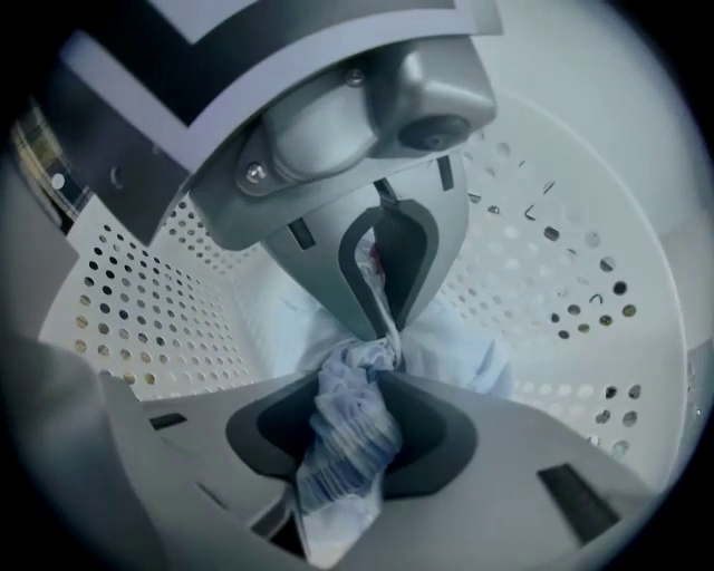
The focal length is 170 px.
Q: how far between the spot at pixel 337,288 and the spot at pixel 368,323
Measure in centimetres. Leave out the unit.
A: 2.8
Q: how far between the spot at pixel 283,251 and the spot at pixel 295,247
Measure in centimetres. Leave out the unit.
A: 0.6
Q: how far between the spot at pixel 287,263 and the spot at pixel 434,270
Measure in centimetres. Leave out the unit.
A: 8.5
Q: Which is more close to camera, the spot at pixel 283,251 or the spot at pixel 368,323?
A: spot at pixel 283,251
